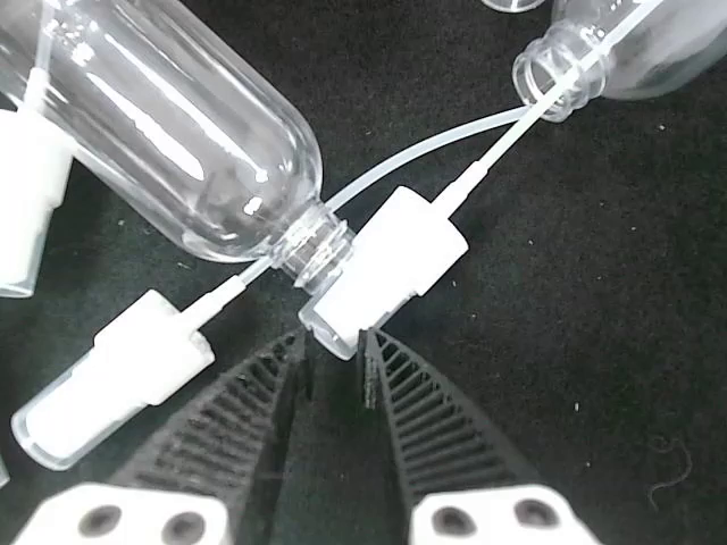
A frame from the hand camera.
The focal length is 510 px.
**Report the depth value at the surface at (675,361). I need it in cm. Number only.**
13.8

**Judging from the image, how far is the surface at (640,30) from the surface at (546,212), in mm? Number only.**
47

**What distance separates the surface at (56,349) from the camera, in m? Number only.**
0.139

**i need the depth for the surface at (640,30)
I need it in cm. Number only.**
11.9

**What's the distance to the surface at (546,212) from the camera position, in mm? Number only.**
141

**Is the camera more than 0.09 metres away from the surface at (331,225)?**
yes

